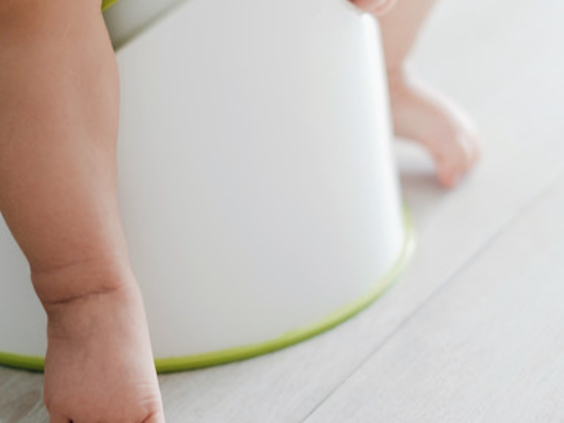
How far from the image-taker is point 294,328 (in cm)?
83

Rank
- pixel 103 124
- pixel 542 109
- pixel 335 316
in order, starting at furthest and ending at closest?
pixel 542 109, pixel 335 316, pixel 103 124

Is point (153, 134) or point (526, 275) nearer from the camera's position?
point (153, 134)

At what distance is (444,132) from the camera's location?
1.03 meters

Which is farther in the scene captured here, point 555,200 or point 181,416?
point 555,200

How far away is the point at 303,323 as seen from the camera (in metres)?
0.84

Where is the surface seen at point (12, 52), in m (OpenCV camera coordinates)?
(-0.16, -0.09, 0.69)

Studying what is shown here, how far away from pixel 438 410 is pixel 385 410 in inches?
1.3

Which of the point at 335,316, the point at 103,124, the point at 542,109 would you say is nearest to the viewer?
the point at 103,124

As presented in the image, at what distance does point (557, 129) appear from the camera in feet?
3.57

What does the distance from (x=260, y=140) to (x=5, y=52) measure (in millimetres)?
177

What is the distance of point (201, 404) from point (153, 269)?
0.09 meters

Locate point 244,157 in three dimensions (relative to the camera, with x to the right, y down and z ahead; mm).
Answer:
(-24, -35, 773)

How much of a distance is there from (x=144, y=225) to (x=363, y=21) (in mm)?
209

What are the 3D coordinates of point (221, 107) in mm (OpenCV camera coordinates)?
(-39, -66, 756)

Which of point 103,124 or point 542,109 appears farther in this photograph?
point 542,109

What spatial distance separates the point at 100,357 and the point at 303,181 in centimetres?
19

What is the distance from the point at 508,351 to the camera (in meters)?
0.81

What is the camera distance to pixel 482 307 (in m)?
0.86

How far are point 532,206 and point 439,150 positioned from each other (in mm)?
96

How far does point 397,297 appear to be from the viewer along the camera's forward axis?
88cm

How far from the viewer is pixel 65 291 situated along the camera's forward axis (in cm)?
71

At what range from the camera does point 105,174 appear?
71 cm
